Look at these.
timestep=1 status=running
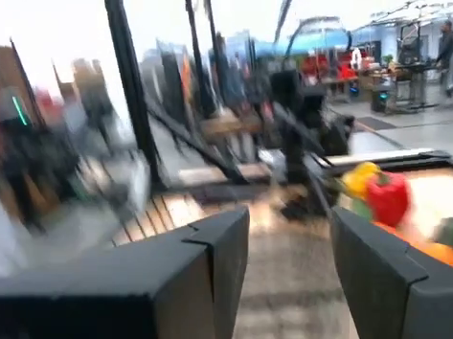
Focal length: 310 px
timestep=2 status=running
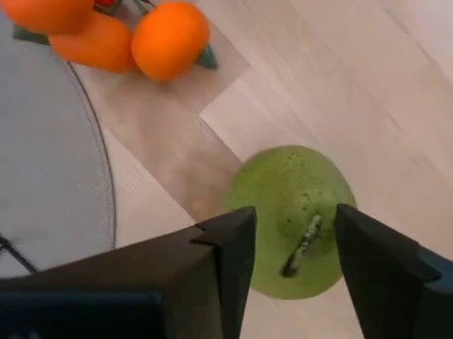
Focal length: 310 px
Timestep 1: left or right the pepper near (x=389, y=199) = right
